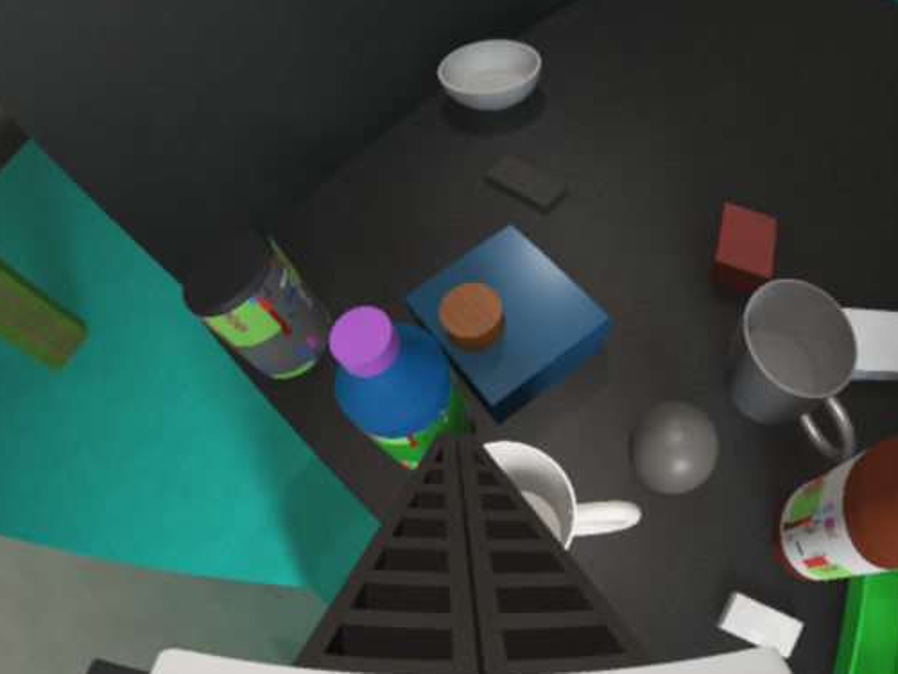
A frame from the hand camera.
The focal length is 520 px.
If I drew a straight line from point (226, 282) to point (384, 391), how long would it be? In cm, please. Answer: 15
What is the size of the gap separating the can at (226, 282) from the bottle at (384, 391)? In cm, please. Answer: 8
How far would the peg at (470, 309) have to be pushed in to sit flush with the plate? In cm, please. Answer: 2
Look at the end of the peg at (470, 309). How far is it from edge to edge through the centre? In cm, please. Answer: 4
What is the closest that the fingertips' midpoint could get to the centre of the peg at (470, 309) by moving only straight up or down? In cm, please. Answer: 14
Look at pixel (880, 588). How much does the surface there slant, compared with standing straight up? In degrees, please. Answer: 90
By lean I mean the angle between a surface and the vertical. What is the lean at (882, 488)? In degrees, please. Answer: 31
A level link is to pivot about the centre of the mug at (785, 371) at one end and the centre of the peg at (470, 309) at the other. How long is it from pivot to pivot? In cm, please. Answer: 21
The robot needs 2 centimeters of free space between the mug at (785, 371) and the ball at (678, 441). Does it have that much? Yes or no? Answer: yes
